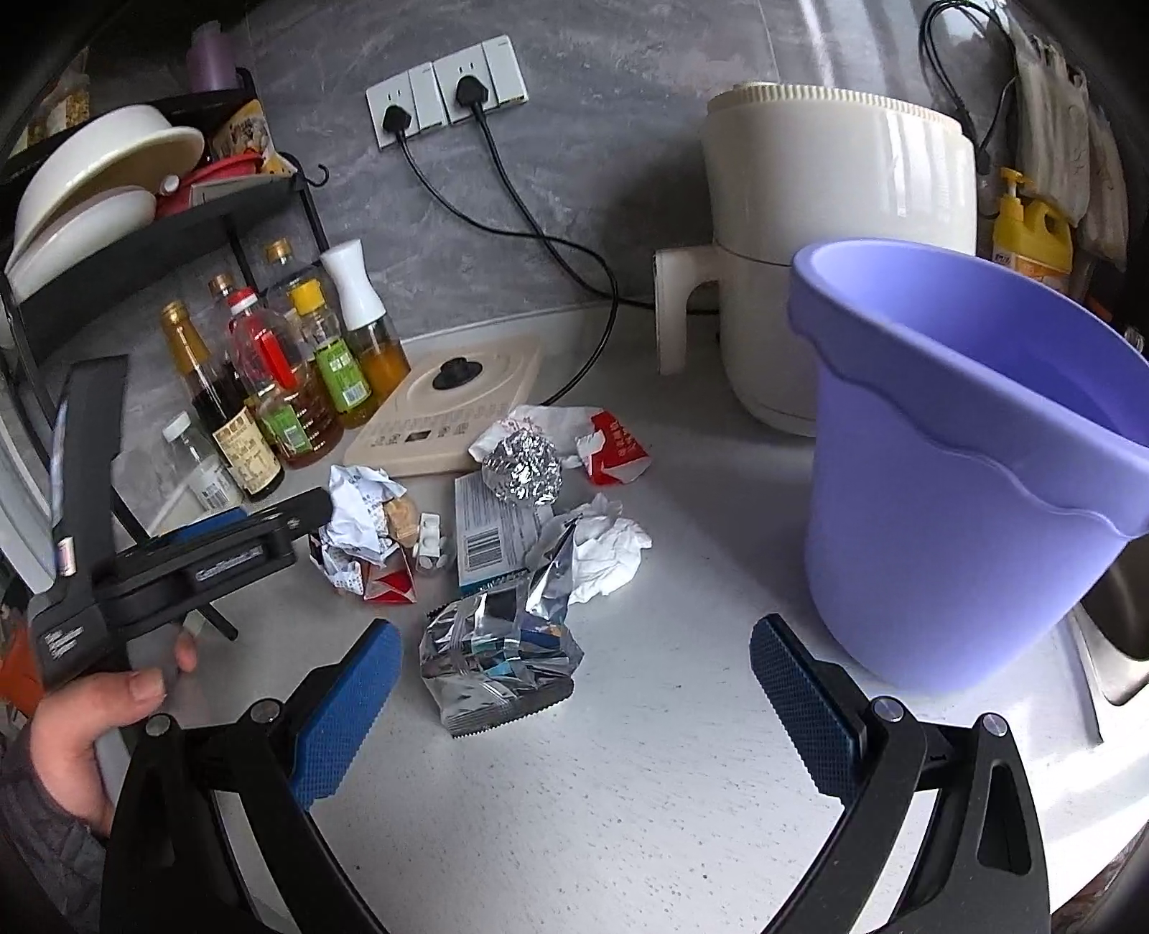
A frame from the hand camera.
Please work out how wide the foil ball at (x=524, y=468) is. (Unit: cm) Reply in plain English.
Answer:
The physical width of the foil ball at (x=524, y=468) comes out to 4.8 cm.
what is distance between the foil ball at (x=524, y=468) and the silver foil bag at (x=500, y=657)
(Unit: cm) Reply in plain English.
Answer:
The segment joining the foil ball at (x=524, y=468) and the silver foil bag at (x=500, y=657) has a length of 11.5 cm.
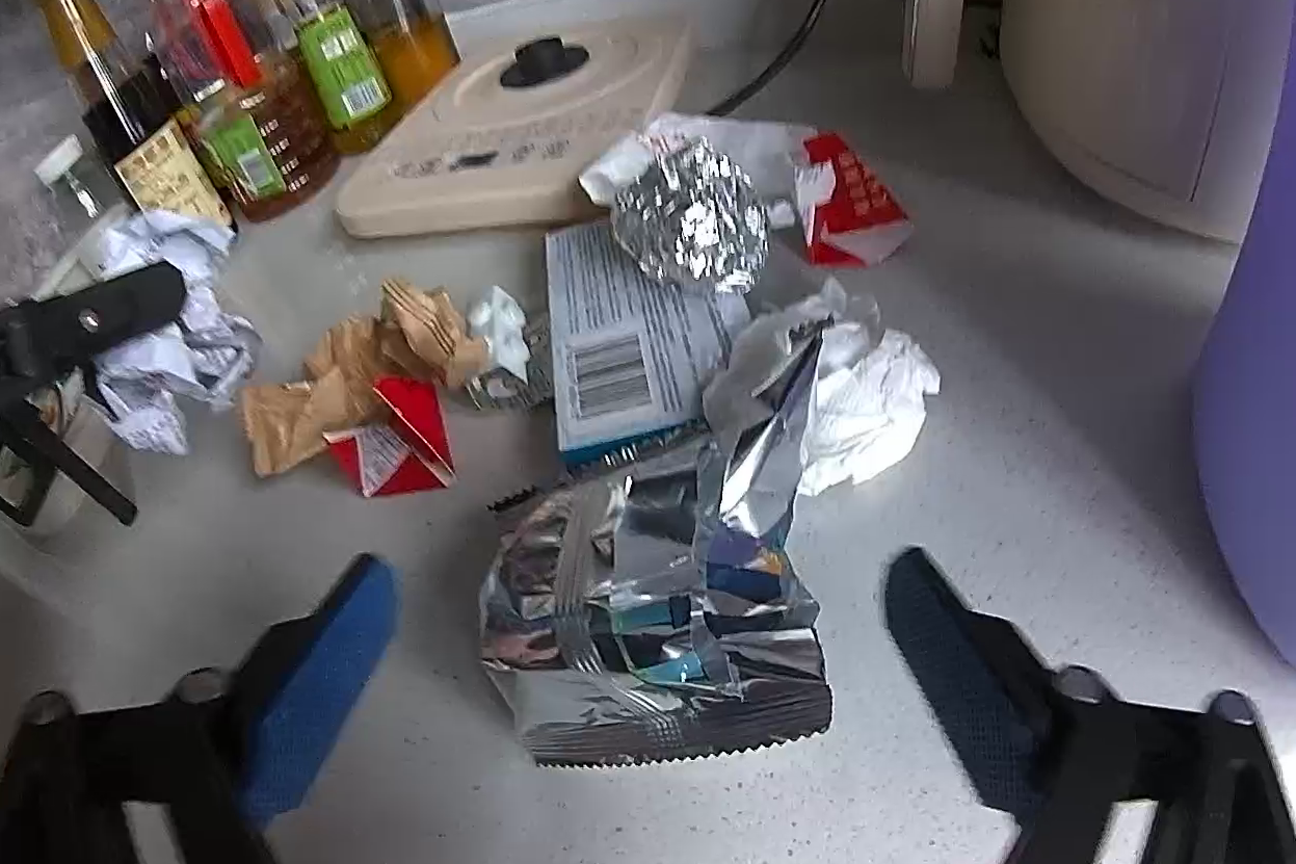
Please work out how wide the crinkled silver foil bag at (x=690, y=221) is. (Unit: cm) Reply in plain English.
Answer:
The physical width of the crinkled silver foil bag at (x=690, y=221) comes out to 4.7 cm.
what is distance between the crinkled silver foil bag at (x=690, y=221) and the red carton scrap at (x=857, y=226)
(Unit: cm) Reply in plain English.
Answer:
The segment joining the crinkled silver foil bag at (x=690, y=221) and the red carton scrap at (x=857, y=226) has a length of 8.8 cm.
